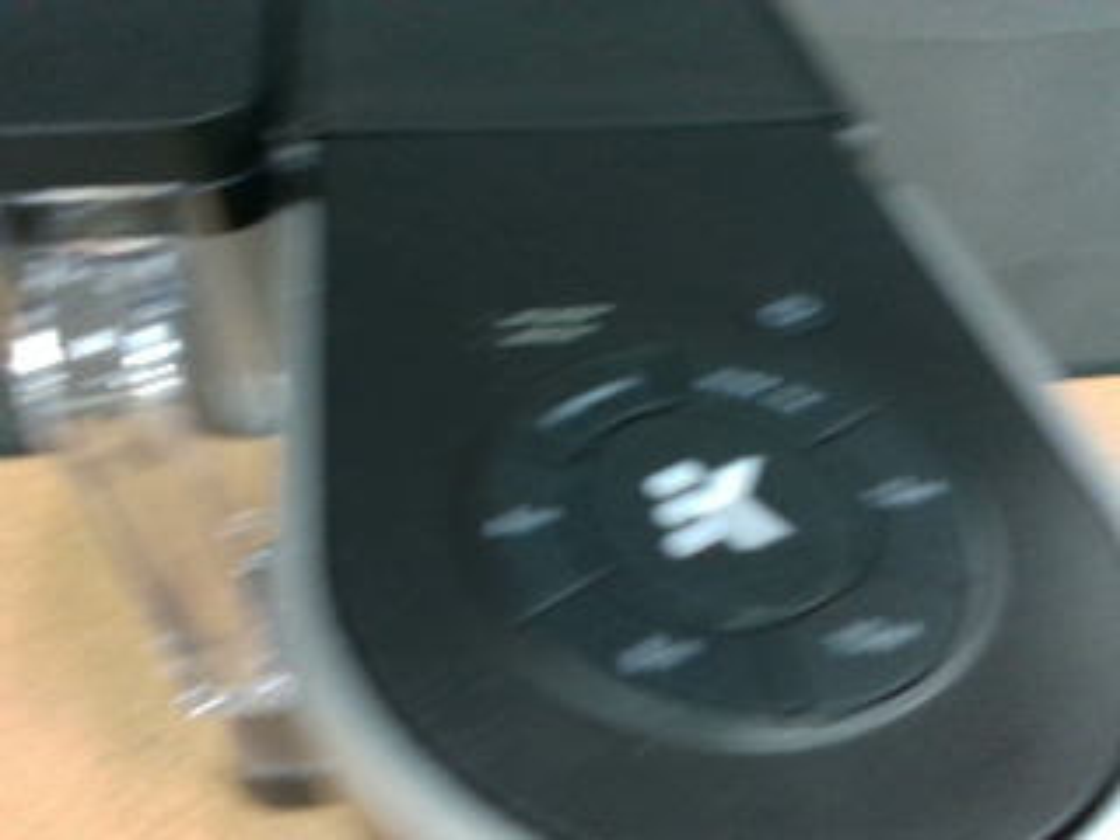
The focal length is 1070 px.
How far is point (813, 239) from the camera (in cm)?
19.2
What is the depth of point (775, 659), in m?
0.128
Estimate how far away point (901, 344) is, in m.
0.171
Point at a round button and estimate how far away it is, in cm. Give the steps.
Location: (733, 537)
Edges: (600, 521), (869, 521)
Apparent size = 869 - 600 = 269 px
Actual size ≈ 3.6 cm
Depth = focal length * actual size / apparent size = 1070 * 3.6 / 269 = 14.3 cm
